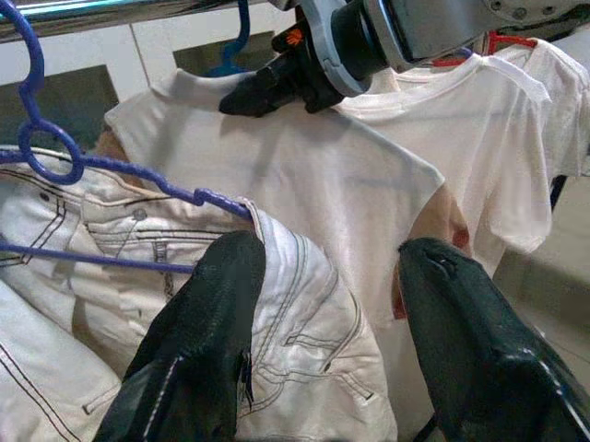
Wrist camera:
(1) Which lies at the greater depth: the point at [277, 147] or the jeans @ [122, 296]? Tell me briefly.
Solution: the point at [277, 147]
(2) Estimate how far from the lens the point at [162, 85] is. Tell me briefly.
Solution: That's 12.9 inches.
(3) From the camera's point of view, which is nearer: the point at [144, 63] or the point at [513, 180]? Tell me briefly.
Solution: The point at [513, 180], it seems.
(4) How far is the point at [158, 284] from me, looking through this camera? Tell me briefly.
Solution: 11.0 inches, roughly.
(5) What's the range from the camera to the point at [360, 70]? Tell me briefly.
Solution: Estimated at 10.0 inches.
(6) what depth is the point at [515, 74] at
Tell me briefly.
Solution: It's roughly 16.6 inches from the lens.
